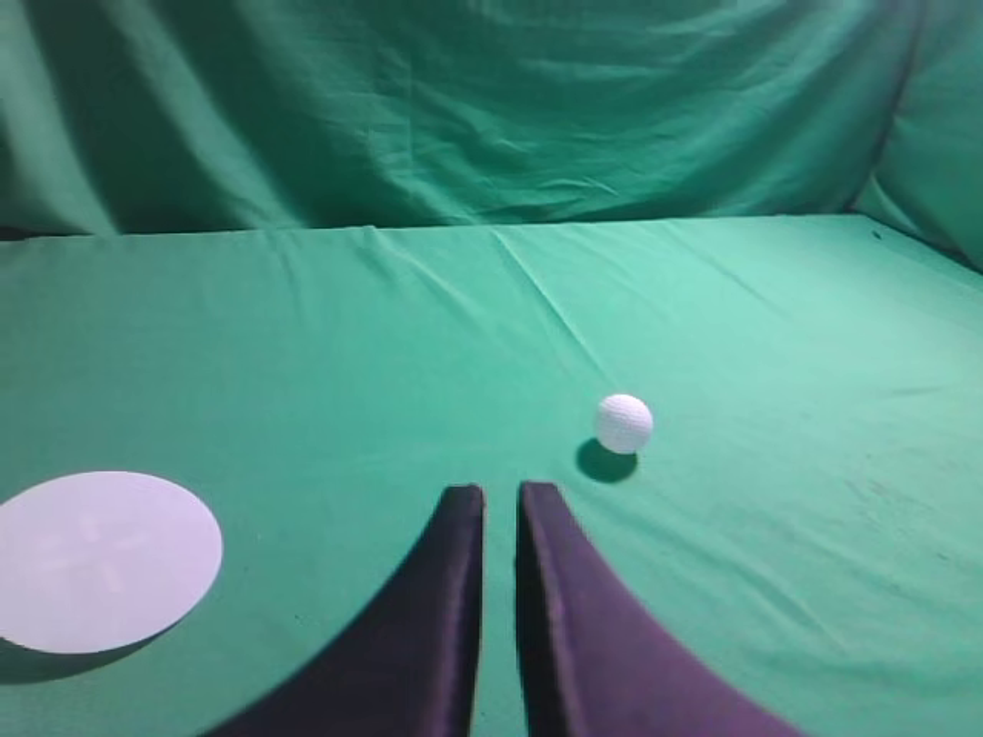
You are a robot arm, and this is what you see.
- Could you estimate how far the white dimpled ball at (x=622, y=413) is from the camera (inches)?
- 19.5 inches.
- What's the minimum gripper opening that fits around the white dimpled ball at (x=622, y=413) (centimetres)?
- 3.6 centimetres.
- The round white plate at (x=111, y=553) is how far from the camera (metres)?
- 0.390 metres.
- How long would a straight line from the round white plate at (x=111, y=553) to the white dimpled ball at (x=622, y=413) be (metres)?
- 0.306 metres.
